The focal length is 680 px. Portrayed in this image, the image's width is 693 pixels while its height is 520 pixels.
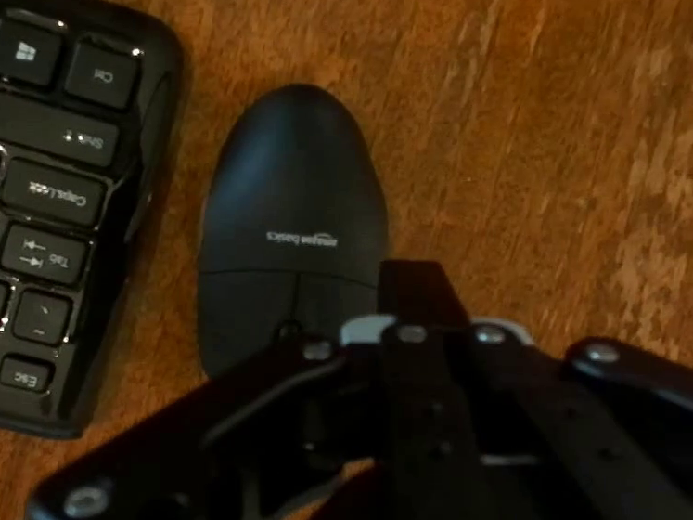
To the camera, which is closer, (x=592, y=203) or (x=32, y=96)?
(x=32, y=96)

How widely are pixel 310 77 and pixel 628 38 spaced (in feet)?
0.390

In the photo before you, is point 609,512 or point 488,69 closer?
point 609,512

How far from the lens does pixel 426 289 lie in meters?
0.152

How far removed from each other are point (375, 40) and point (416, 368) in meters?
0.153

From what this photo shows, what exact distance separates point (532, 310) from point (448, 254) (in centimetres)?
3.9

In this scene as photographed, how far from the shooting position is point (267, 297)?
0.686 ft

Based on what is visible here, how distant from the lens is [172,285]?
23.1 centimetres

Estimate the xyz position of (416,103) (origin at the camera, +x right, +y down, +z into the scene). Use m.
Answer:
(0.024, -0.056, 0.243)

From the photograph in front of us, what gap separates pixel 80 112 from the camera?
20.3 centimetres

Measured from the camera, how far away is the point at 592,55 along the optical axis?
25.5 centimetres

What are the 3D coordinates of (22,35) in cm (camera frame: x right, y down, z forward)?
(-9.8, -6.8, 19.5)

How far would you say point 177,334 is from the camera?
0.767 ft

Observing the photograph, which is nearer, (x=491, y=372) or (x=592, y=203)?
(x=491, y=372)

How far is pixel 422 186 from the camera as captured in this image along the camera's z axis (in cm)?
24.7

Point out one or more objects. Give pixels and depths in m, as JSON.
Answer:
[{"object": "dark-brown wooden table", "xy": [614, 84], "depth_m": 0.258}]

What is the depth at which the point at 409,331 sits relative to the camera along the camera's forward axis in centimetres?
13.1

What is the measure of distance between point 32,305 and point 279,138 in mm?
91
